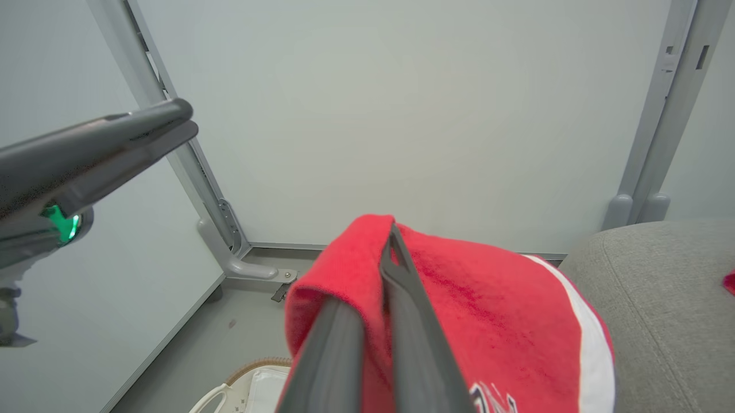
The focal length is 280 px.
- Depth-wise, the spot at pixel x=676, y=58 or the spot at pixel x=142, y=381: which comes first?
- The spot at pixel x=676, y=58.
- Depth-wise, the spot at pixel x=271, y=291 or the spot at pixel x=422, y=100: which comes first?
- The spot at pixel x=422, y=100.
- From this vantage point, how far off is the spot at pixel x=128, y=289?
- About 53.6 centimetres.
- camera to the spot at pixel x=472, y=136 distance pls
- About 55.2 centimetres.
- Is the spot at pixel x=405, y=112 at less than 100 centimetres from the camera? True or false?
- True.
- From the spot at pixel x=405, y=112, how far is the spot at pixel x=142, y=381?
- About 82.8 centimetres.
